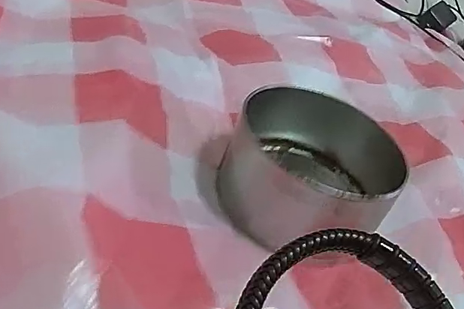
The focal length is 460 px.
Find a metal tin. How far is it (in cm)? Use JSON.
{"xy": [320, 151], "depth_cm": 28.5}
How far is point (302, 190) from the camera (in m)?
0.213
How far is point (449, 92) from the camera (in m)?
0.421
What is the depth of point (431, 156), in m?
0.331
